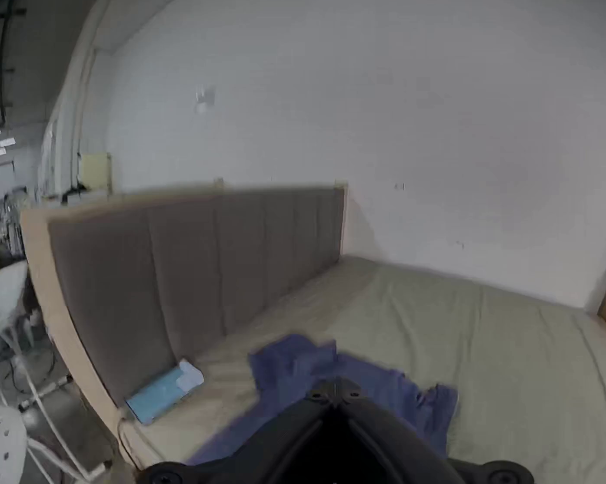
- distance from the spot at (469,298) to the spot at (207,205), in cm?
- 92.8 cm
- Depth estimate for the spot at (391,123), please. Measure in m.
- 1.049 m
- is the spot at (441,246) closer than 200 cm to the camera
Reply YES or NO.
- YES
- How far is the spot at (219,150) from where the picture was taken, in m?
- 1.580 m
